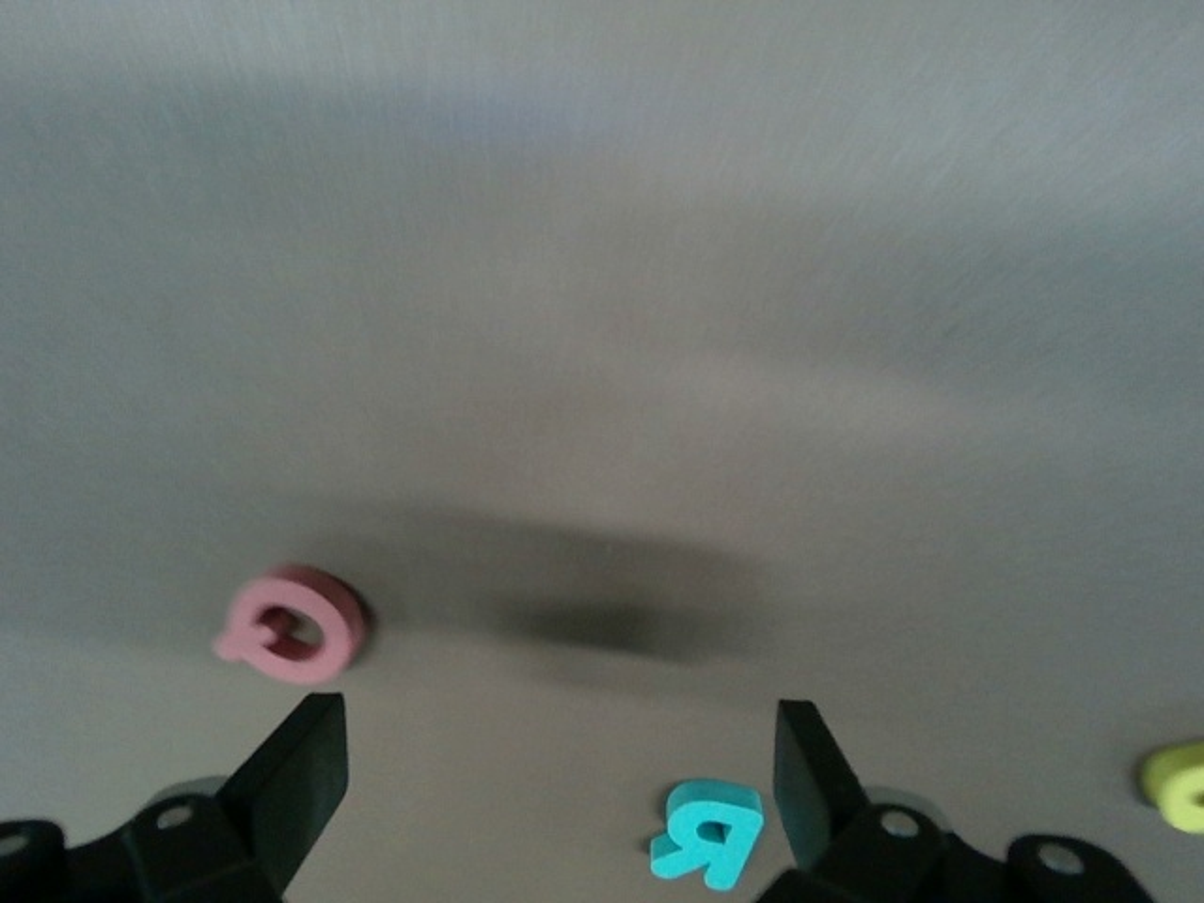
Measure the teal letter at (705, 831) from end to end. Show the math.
Actual size ≈ 2.5 cm
Edges: (667, 823), (753, 843)
Size in the image = √((753 - 667)² + (843 - 823)²) = 88 px
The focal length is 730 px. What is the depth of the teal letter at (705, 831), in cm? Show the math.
Depth = focal length × actual size / size in the image = 730 × 2.5 / 88 = 20.7 cm
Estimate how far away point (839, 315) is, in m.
0.151
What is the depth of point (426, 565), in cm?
18.3
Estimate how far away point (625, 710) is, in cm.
19.6
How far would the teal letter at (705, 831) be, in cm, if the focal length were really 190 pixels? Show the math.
Depth = focal length × actual size / size in the image = 190 × 2.5 / 88 = 5.4 cm
